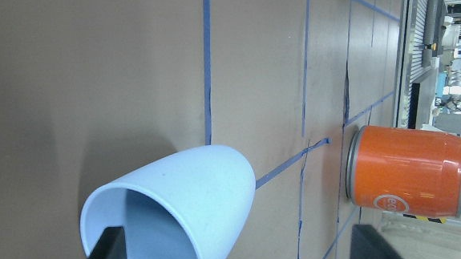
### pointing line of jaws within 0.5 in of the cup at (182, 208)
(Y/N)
N.

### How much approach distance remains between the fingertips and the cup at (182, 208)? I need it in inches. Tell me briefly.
0.8 in.

